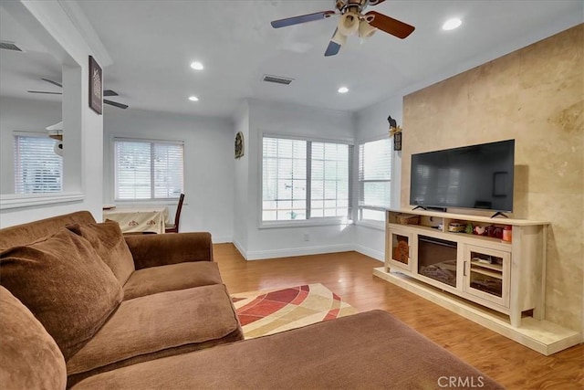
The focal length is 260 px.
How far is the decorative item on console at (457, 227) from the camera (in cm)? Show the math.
Edge pixels: (448, 226), (466, 227)
True span ≈ 18.4 cm
Span in the image = √((466 - 448)² + (227 - 226)²) = 18 px
Distance from the camera = focal length × true span / span in the image = 260 × 18.4 / 18 = 265.8 cm
